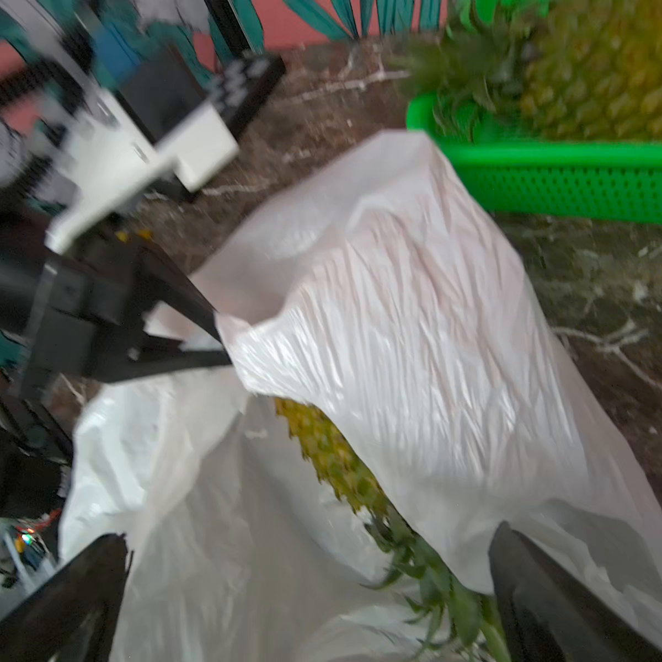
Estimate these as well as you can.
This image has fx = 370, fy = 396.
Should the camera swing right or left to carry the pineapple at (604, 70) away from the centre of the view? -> Left.
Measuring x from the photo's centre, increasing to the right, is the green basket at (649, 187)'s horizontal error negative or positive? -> Positive.
